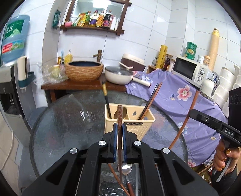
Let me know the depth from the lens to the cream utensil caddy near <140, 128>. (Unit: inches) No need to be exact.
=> 10in
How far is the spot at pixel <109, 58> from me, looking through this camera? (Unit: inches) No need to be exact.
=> 43in
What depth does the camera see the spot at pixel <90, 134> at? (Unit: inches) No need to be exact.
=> 14in
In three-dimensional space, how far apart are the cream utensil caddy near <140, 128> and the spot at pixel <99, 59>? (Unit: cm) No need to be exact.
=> 96cm
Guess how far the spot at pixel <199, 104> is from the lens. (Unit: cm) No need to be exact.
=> 57cm
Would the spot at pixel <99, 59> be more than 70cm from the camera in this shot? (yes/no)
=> yes
